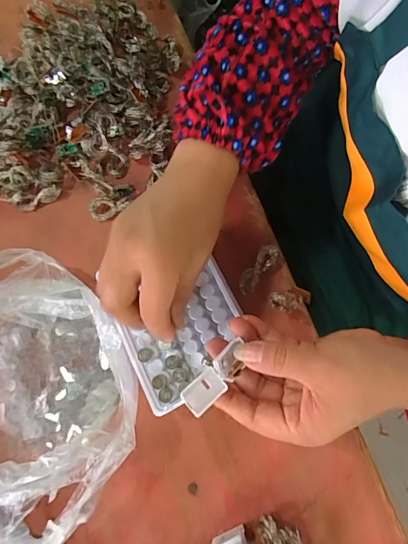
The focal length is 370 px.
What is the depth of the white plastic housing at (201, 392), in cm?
25.1
